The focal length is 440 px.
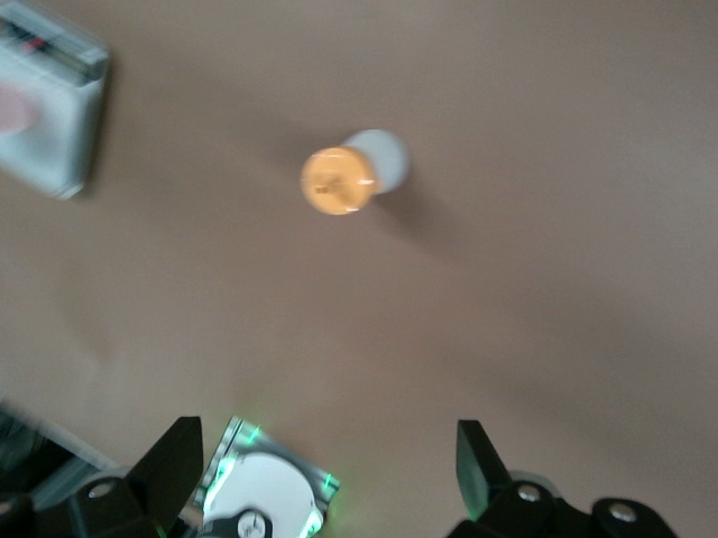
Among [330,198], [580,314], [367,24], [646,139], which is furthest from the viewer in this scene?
[580,314]

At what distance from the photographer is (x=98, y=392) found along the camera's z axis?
0.73 m

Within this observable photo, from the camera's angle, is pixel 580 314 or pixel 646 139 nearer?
pixel 646 139

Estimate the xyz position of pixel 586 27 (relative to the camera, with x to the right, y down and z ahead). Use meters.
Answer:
(0.207, -0.225, 0.396)

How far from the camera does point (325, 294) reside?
0.56 meters

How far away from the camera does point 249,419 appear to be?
0.66m

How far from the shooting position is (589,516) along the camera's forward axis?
10.2 cm

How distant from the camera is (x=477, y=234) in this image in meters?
0.48

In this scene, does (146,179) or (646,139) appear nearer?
(646,139)

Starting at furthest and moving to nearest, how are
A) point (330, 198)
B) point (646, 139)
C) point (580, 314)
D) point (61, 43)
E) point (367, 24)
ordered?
point (61, 43), point (580, 314), point (367, 24), point (646, 139), point (330, 198)

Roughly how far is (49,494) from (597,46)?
5.644ft

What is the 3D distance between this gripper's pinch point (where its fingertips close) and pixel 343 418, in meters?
0.47

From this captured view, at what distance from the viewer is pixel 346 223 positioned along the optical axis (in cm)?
51.8

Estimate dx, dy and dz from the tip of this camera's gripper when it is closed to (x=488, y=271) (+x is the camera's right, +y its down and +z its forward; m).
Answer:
(0.154, -0.059, 0.328)

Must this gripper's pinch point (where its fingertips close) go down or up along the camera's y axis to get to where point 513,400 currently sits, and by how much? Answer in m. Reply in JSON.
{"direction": "down", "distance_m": 0.101}

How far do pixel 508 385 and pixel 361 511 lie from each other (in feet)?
1.05

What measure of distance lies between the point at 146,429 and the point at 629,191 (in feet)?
2.57

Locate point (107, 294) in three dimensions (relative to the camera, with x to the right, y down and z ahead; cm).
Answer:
(-38.6, 3.6, 65.3)

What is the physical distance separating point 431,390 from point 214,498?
1.153 feet

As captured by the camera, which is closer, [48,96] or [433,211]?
[433,211]

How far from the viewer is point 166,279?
61.5 cm

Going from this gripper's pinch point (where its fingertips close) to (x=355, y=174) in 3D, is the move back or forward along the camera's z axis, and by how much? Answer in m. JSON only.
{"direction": "forward", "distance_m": 0.169}

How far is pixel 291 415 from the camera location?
0.64 m

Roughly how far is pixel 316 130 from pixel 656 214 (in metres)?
0.37

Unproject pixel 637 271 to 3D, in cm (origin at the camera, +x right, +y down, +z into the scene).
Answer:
(28.9, 0.1, 45.1)

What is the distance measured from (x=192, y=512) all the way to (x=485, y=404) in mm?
601

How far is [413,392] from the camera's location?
56.9 cm
